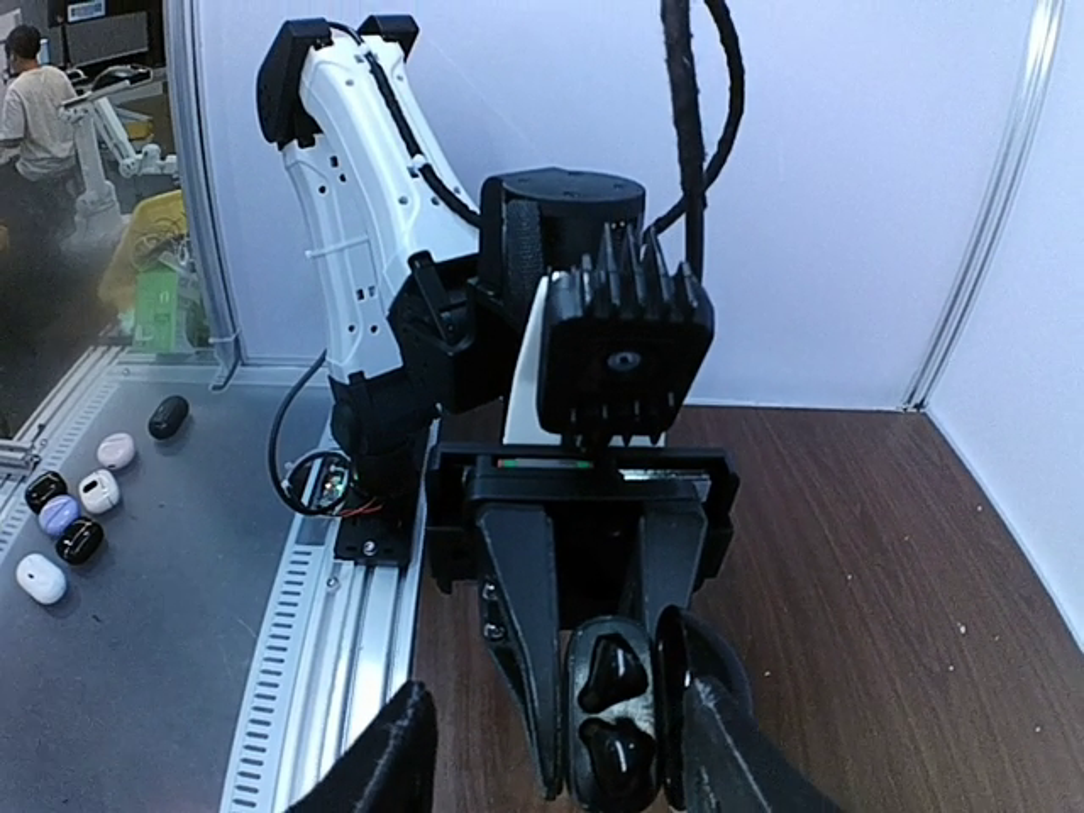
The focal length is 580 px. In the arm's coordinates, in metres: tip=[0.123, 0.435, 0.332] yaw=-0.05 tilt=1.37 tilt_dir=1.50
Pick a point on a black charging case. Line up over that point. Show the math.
Black charging case: at (637, 713)
Spot straight below the gripper: (544, 773)
Error right in the picture ≈ 0.019 m
Error up in the picture ≈ 0.008 m
Picture right, in the arm's axes = (cos(yaw), sin(yaw)) = (cos(-0.05), sin(-0.05)) = (0.999, -0.050)
Picture up, in the arm's axes = (-sin(yaw), cos(yaw)) = (0.050, 0.999)
Move = error right × picture right + error up × picture up = 0.019 × (0.999, -0.050) + 0.008 × (0.050, 0.999) = (0.019, 0.007) m
Goal = tip + move = (0.123, 0.435) + (0.019, 0.007) = (0.142, 0.442) m
Distance to move = √(0.019² + 0.007²) = 0.02025 m
Lined up before moving (within 0.02 m)? 0.02025 ≥ 0.02, so no
